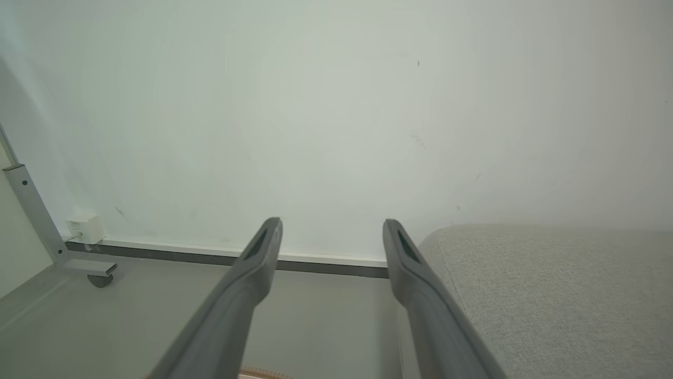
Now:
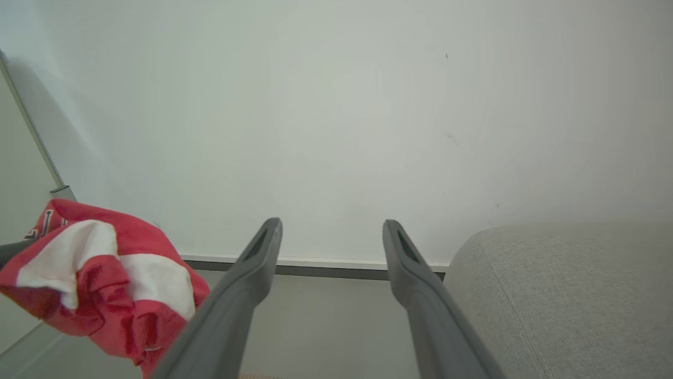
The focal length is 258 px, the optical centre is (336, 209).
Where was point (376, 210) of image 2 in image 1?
[346, 206]
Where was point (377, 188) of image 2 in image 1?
[348, 185]
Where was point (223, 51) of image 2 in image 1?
[198, 35]
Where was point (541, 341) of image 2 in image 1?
[481, 326]
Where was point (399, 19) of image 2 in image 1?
[375, 23]
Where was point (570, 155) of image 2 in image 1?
[524, 164]
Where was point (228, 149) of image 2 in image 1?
[199, 136]
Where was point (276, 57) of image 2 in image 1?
[253, 47]
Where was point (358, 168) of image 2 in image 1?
[330, 164]
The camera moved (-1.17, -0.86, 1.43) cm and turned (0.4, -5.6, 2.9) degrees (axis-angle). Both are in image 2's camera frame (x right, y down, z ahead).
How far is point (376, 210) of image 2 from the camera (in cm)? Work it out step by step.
Same point in image 1: (346, 206)
Lens distortion: small
Corrected for the turn = (346, 206) rotated by (-0.4, 5.6, -2.9) degrees = (371, 207)
Parallax in x = 371 - 376 = -5 px, too small to triangulate
Depth by eye: about 68.9 cm
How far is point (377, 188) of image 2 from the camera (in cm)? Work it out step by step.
Same point in image 1: (348, 185)
Lens distortion: small
Corrected for the turn = (348, 185) rotated by (-0.4, 5.6, -2.9) degrees = (372, 185)
Parallax in x = 372 - 377 = -5 px, too small to triangulate
Depth by eye: about 65.9 cm
